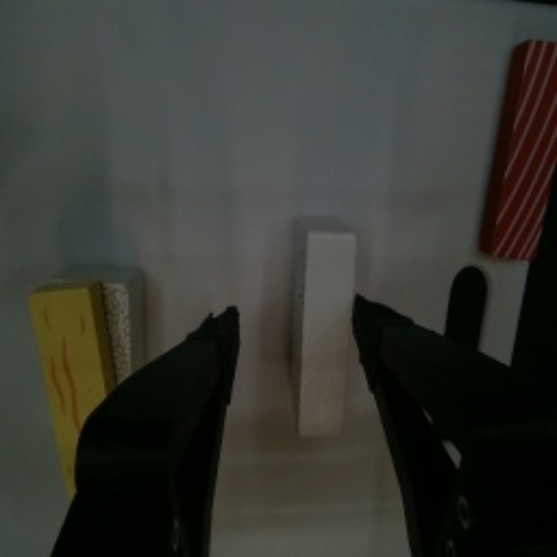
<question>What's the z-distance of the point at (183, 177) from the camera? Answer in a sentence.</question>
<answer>From the viewpoint of this photo, the point at (183, 177) is 0.171 metres away.</answer>
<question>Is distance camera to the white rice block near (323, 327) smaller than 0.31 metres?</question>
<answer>yes</answer>
